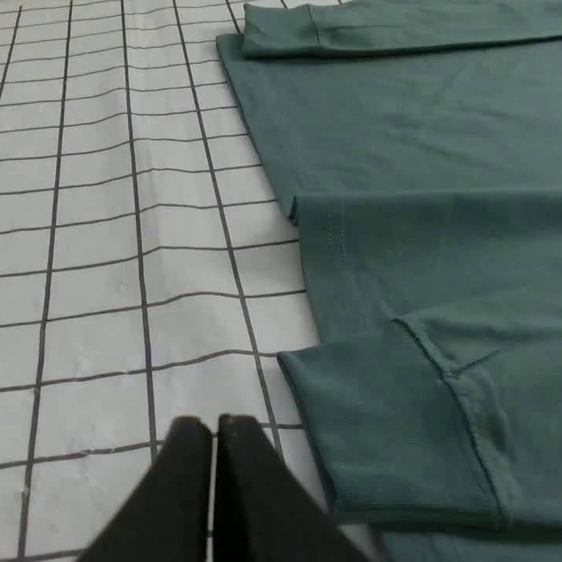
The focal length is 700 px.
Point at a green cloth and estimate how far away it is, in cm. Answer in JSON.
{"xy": [471, 127], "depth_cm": 43.6}
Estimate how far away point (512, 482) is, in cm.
25.0
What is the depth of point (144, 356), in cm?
31.2
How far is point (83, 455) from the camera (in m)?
0.275
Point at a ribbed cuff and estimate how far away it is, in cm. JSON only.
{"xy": [405, 477], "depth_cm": 25.1}
